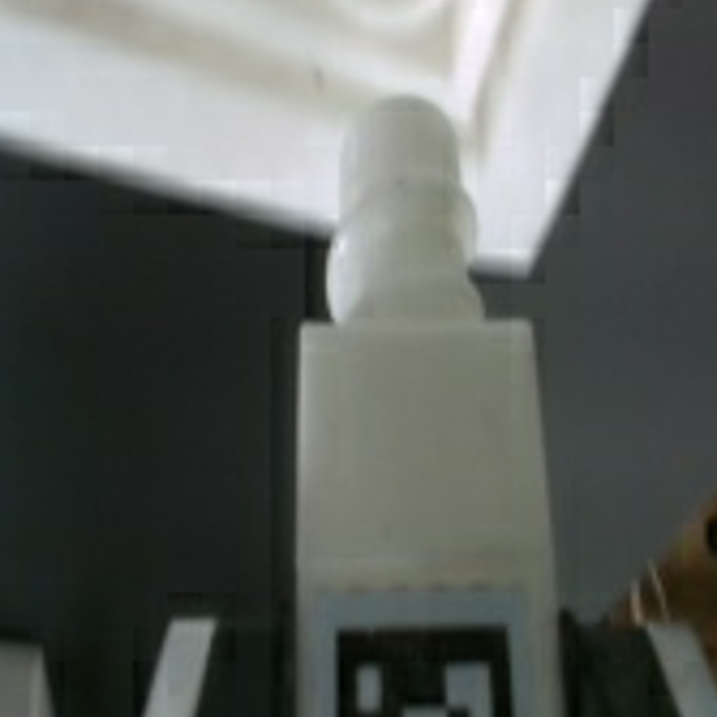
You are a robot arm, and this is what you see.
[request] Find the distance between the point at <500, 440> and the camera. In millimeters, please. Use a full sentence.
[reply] The camera sees the point at <500, 440> at a depth of 79 mm.
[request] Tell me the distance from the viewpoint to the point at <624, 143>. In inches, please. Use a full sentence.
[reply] The point at <624, 143> lies at roughly 7.4 in from the camera.
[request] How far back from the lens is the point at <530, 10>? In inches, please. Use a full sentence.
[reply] The distance from the camera to the point at <530, 10> is 5.2 in.
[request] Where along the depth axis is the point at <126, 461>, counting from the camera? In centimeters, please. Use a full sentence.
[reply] From the lens, the point at <126, 461> is about 27.8 cm away.
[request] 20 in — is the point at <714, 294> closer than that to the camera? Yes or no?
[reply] yes
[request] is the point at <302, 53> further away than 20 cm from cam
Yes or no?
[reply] no
